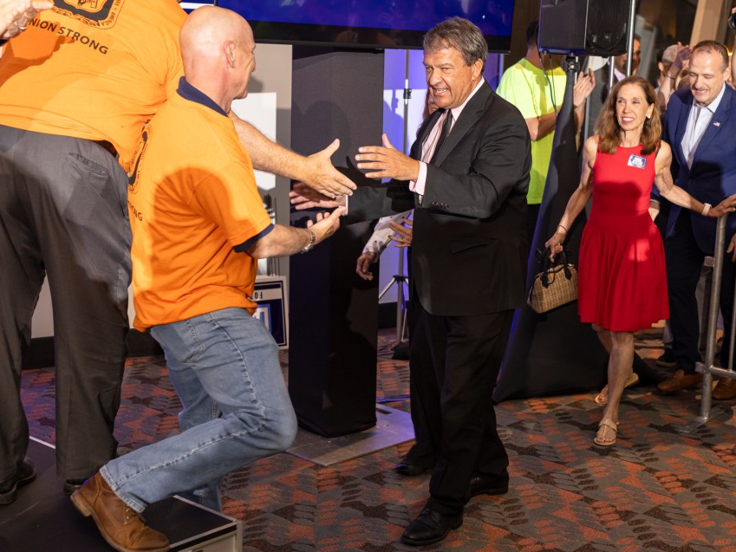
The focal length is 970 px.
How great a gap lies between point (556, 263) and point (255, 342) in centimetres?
251

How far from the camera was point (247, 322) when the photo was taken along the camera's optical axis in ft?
8.85

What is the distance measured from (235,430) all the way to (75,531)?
57 centimetres

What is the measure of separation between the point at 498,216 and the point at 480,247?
0.43 feet

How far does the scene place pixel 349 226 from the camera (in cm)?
442

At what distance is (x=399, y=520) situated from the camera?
363 centimetres

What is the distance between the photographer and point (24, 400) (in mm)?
5069

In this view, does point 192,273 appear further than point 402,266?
No

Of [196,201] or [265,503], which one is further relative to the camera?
[265,503]

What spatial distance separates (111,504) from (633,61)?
5.29 meters

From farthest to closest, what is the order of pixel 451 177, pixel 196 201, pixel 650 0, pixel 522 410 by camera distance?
pixel 650 0, pixel 522 410, pixel 451 177, pixel 196 201

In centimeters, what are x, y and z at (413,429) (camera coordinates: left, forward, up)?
(-22, 456, -72)

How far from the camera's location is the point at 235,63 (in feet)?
8.53

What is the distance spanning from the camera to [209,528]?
2791 mm

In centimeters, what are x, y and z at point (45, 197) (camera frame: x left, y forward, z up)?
(92, 275, 23)

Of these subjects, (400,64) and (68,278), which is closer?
(68,278)

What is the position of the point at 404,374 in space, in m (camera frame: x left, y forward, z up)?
(-0.22, 5.74, -0.59)

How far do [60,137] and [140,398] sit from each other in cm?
259

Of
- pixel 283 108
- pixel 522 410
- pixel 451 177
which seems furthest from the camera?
pixel 283 108

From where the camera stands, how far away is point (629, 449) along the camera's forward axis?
14.8 feet

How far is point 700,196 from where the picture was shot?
5.30 metres

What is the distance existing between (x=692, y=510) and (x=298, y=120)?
7.72 feet

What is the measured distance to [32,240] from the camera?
2860mm
